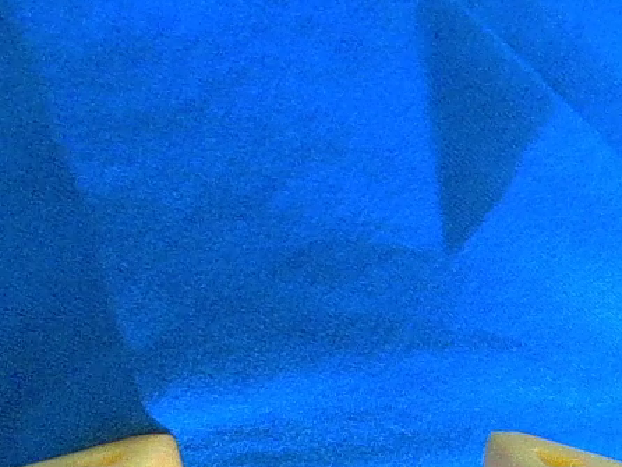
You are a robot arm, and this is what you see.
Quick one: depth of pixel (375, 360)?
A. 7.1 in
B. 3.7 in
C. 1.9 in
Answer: B.
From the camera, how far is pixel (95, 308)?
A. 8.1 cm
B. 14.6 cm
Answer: A.
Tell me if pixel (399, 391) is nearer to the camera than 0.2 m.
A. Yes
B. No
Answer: A.
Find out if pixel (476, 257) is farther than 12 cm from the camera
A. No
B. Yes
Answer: A.
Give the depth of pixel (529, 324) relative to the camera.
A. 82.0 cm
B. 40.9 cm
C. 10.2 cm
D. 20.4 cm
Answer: C.
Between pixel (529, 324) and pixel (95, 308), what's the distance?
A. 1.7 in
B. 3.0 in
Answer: B.
